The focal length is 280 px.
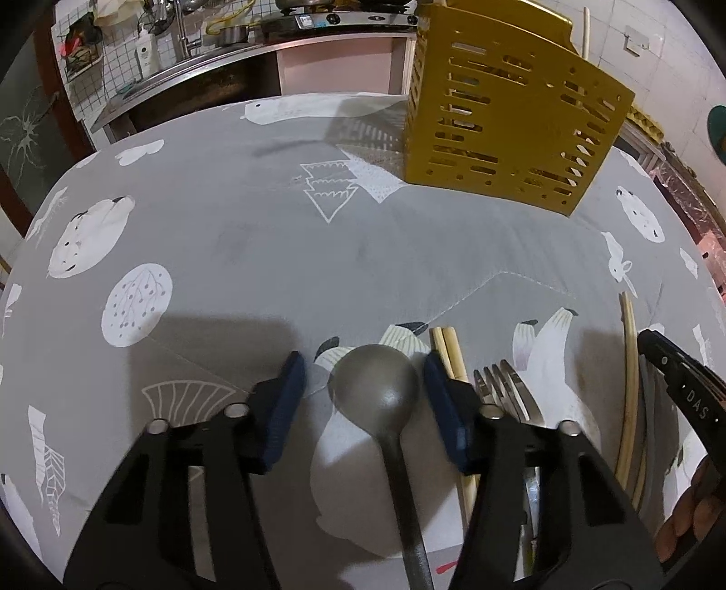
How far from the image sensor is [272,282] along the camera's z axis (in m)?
0.141

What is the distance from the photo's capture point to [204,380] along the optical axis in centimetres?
11.3

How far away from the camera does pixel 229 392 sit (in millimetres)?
111

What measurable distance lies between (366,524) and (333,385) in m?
0.064

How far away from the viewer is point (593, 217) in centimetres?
18.7

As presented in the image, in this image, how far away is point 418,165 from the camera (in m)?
0.177

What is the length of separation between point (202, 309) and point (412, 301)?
11.0 centimetres

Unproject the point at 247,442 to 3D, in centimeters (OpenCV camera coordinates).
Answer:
(-3.1, 4.1, 6.3)

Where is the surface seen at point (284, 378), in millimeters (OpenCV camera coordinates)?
(-27, 31, 92)

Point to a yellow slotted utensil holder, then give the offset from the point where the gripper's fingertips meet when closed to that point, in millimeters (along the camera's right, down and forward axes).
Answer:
(512, 122), offset (95, -139, 4)

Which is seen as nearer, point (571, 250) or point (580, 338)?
point (580, 338)

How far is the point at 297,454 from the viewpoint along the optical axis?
9.9 centimetres

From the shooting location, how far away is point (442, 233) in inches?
6.40

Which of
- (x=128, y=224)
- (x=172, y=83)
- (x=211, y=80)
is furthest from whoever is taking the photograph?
(x=211, y=80)

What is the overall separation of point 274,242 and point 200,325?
0.206ft

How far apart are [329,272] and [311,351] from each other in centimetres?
4.3

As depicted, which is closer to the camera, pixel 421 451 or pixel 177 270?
pixel 421 451

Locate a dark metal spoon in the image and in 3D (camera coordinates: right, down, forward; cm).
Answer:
(376, 390), at (0.6, 4.0, 10.6)

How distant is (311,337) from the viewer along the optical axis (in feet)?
0.416
